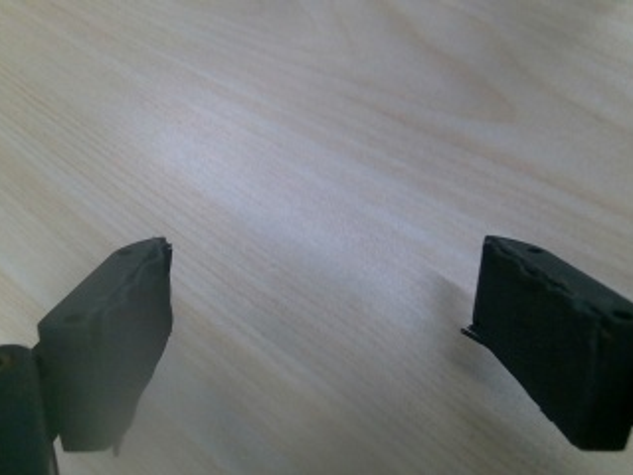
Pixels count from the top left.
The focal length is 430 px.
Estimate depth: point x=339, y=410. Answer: 11.6 centimetres
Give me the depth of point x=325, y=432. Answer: 11.5 centimetres
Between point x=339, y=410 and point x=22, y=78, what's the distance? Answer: 16.7 centimetres
